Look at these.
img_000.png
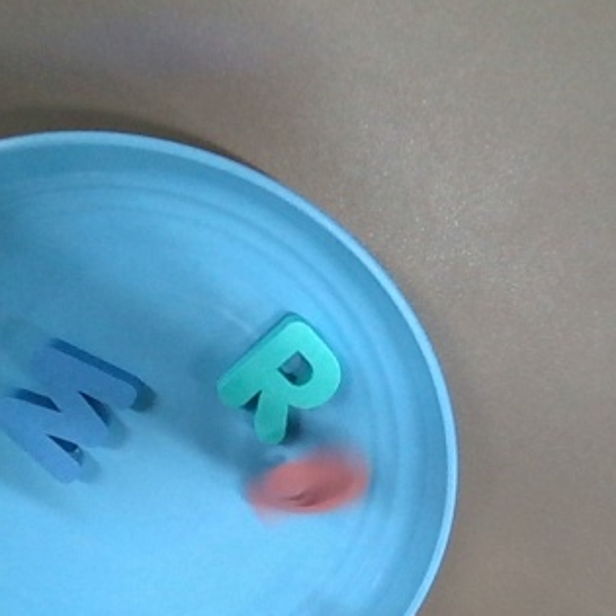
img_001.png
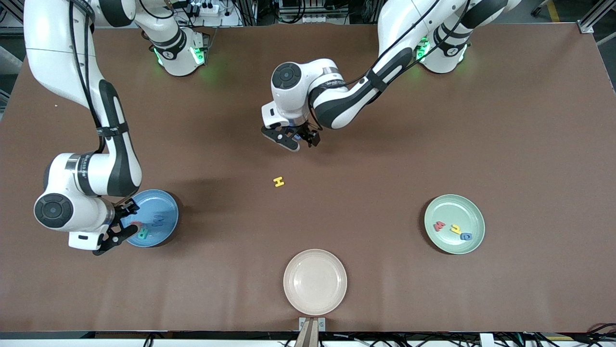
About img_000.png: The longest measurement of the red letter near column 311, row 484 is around 3.5 centimetres.
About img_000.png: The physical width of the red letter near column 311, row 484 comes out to 1.8 centimetres.
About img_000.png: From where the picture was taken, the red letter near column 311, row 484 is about 23.5 centimetres away.
